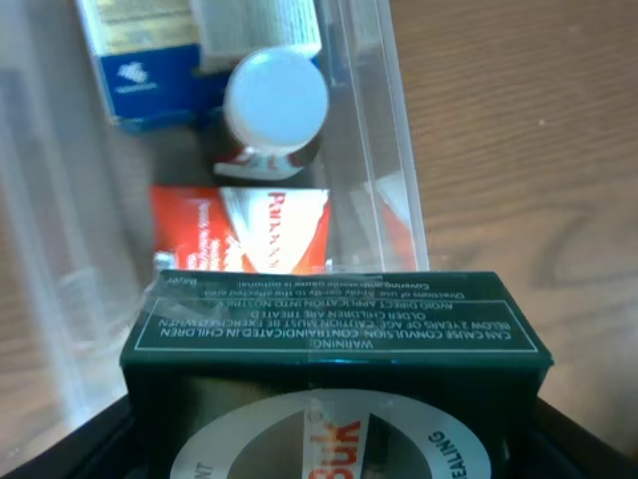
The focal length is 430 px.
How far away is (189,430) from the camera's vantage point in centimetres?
6.5

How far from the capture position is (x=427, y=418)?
65 mm

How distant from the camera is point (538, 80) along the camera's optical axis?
272 millimetres

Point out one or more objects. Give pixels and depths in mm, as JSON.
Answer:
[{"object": "dark green box", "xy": [334, 334], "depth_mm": 64}, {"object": "white-capped bottle", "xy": [275, 99], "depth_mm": 125}, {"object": "red box", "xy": [249, 226], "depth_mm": 200}, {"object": "blue-and-white box", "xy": [142, 55], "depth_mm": 188}]

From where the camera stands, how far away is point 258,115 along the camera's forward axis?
124 millimetres

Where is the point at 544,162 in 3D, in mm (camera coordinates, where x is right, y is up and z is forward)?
(146, 49, 278)

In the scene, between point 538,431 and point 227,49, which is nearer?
point 538,431

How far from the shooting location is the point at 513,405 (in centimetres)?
6.4

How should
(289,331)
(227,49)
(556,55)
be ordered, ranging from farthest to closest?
(556,55)
(227,49)
(289,331)

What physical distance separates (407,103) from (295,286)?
8.24 inches

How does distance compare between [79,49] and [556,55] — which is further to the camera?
[556,55]

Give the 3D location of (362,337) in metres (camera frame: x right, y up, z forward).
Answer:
(0.006, -0.014, 0.064)

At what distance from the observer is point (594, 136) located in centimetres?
28.5

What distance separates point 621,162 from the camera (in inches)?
11.47

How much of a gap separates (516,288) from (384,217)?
0.104 m

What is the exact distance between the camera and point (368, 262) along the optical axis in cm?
26.0

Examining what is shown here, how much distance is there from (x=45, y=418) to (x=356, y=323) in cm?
23.7

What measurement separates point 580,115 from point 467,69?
3.39 inches
